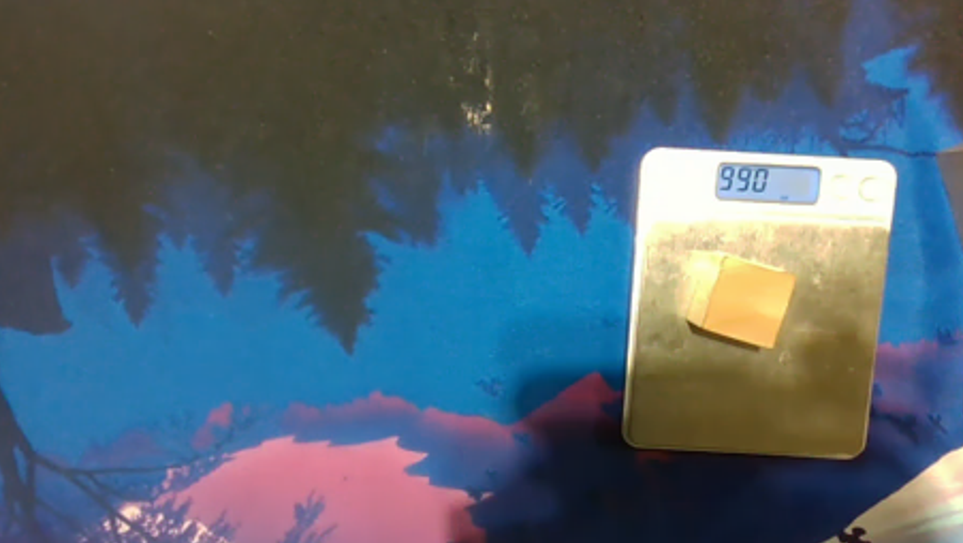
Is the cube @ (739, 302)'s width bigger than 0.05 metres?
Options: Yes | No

No

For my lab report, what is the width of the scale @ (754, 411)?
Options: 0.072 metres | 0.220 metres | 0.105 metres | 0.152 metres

0.105 metres

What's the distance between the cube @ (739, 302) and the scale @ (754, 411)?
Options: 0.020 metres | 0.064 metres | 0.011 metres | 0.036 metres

0.064 metres

